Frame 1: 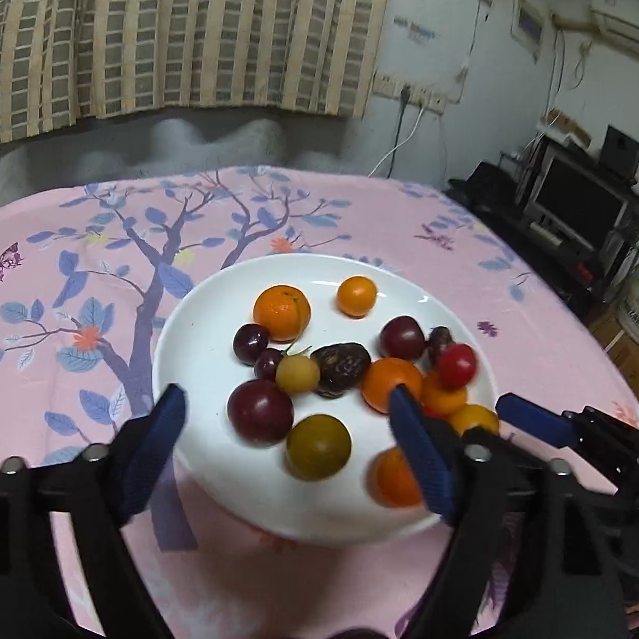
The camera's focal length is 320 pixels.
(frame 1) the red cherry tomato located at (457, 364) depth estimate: 17.8 centimetres
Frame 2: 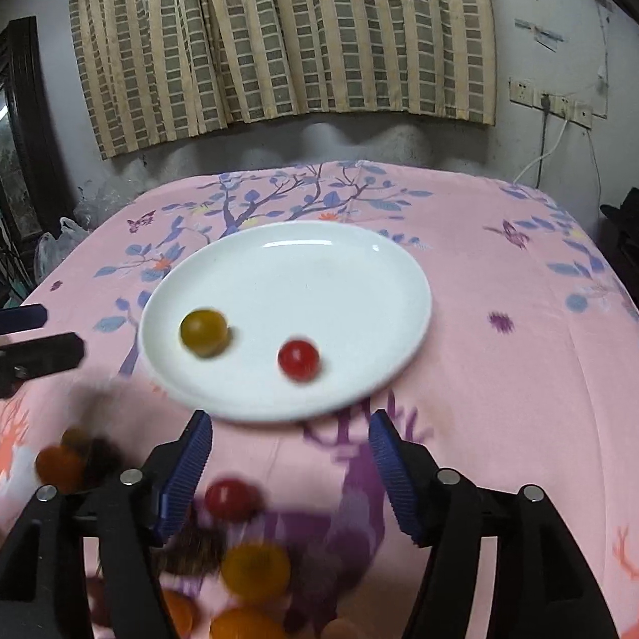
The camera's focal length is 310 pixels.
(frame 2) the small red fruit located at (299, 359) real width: 3.1 centimetres
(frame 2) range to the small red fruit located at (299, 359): 20.9 centimetres
